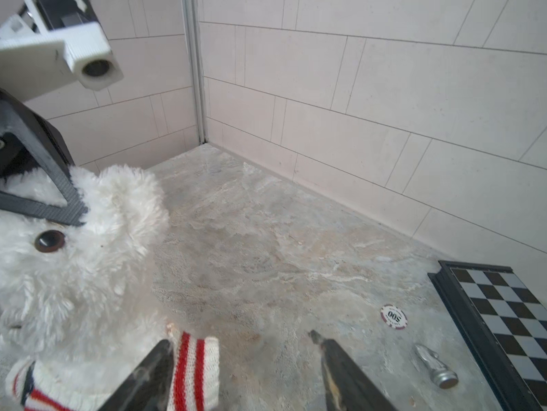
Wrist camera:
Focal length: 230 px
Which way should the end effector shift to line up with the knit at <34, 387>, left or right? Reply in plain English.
The answer is left.

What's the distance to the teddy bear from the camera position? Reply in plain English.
About 13.5 cm from the camera.

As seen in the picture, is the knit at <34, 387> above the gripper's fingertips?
No.

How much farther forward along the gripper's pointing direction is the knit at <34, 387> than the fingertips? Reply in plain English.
The knit at <34, 387> is 3.8 cm ahead.

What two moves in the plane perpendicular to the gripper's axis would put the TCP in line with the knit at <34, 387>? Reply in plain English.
It's 14.9 cm to the left and 8.7 cm down.

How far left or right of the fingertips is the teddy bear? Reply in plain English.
Should be 10.4 cm to the left.

